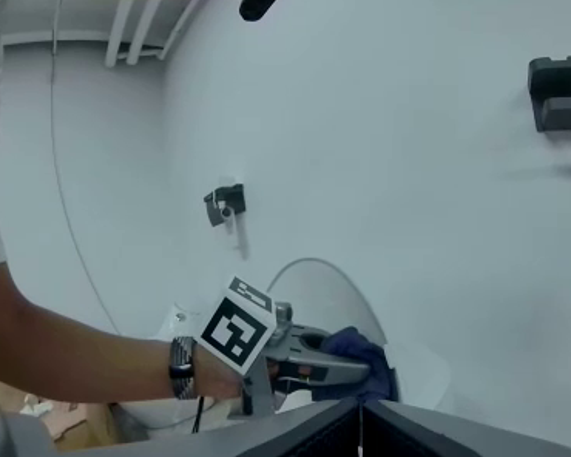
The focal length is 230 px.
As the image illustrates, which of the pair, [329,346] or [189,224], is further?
[189,224]

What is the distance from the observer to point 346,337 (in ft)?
0.808

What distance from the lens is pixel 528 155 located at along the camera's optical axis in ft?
0.918

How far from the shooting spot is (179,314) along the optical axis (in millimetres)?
1200

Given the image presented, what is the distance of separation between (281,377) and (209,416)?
130.6cm

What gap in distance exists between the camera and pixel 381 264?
54.2 cm

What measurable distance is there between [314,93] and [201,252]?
42.98 inches

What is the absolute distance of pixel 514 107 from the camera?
0.964 feet

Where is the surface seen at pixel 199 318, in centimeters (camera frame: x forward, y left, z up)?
(125.4, 49.1, -47.0)

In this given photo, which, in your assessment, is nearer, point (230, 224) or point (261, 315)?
point (261, 315)

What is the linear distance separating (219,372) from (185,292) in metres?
1.728

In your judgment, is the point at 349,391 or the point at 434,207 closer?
the point at 349,391

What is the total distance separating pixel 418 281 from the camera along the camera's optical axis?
46.5cm

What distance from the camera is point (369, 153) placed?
0.552 m

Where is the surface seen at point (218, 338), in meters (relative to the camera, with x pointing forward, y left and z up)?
(0.221, 0.072, -0.105)

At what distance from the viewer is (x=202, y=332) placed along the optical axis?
0.225 metres

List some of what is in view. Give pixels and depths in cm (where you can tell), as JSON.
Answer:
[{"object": "lid", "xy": [315, 292]}, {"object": "cloth", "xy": [361, 348], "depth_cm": 22.9}]

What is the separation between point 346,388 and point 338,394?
0.012 metres
